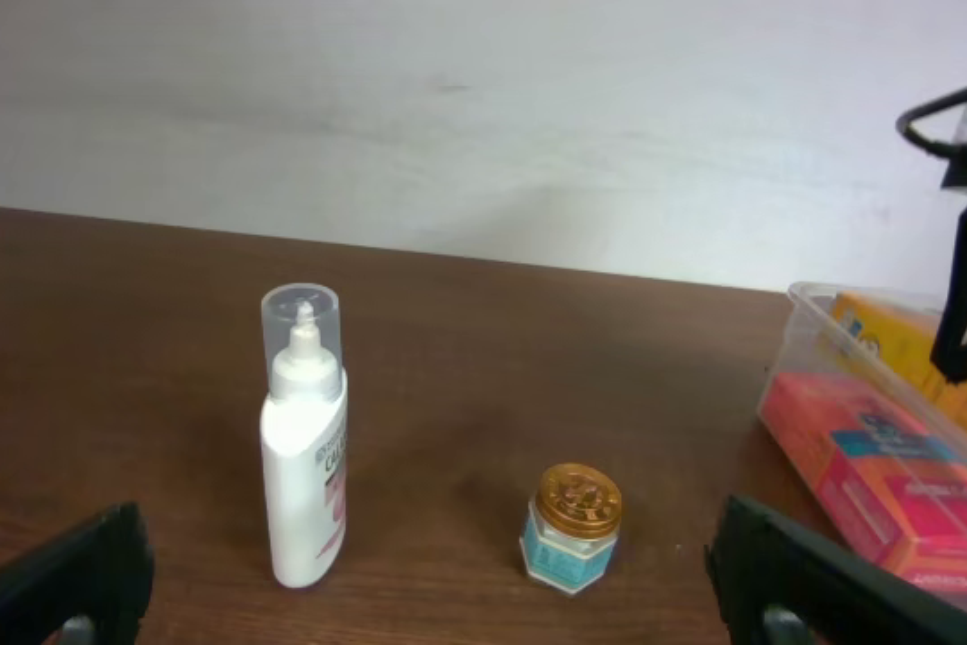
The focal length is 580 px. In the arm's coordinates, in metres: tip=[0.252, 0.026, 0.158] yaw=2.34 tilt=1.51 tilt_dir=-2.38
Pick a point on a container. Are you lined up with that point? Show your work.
Container: at (914, 507)
Where the gripper would land if lowered straight down: below the image
Error right in the image: about 0.254 m
Error up in the image: about 0.143 m
Image right, in the arm's axes = (cos(yaw), sin(yaw)) = (cos(2.34), sin(2.34)) = (-0.696, 0.718)
Image up, in the arm's axes = (-sin(yaw), cos(yaw)) = (-0.718, -0.696)
Move = error right * image right + error up * image up = 0.254 * (-0.696, 0.718) + 0.143 * (-0.718, -0.696) = (-0.279, 0.083) m
New position = tip + move = (0.252, 0.026) + (-0.279, 0.083) = (-0.027, 0.109) m
Distance to move = sqrt((-0.279)^2 + 0.083^2) = 0.291 m
Lined up (within 0.02 m)? 0.291 >= 0.02, so no
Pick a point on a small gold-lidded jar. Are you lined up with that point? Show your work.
Small gold-lidded jar: at (568, 538)
Where the gripper would land if lowered straight down: below the image
Error right in the image: about 0.073 m
Error up in the image: about 0.116 m
Image right, in the arm's axes = (cos(yaw), sin(yaw)) = (cos(2.34), sin(2.34)) = (-0.696, 0.718)
Image up, in the arm's axes = (-sin(yaw), cos(yaw)) = (-0.718, -0.696)
Move = error right * image right + error up * image up = 0.073 * (-0.696, 0.718) + 0.116 * (-0.718, -0.696) = (-0.134, -0.028) m
New position = tip + move = (0.252, 0.026) + (-0.134, -0.028) = (0.118, -0.002) m
Distance to move = sqrt((-0.134)^2 + (-0.028)^2) = 0.137 m
Lined up (within 0.02 m)? 0.137 >= 0.02, so no
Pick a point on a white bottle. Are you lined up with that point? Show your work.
White bottle: at (305, 404)
Where the gripper would land if lowered straight down: below the image
Error right in the image: about -0.046 m
Error up in the image: about 0.115 m
Image right, in the arm's axes = (cos(yaw), sin(yaw)) = (cos(2.34), sin(2.34)) = (-0.696, 0.718)
Image up, in the arm's axes = (-sin(yaw), cos(yaw)) = (-0.718, -0.696)
Move = error right * image right + error up * image up = -0.046 * (-0.696, 0.718) + 0.115 * (-0.718, -0.696) = (-0.051, -0.113) m
New position = tip + move = (0.252, 0.026) + (-0.051, -0.113) = (0.201, -0.087) m
Distance to move = sqrt((-0.051)^2 + (-0.113)^2) = 0.124 m
Lined up (within 0.02 m)? 0.124 >= 0.02, so no
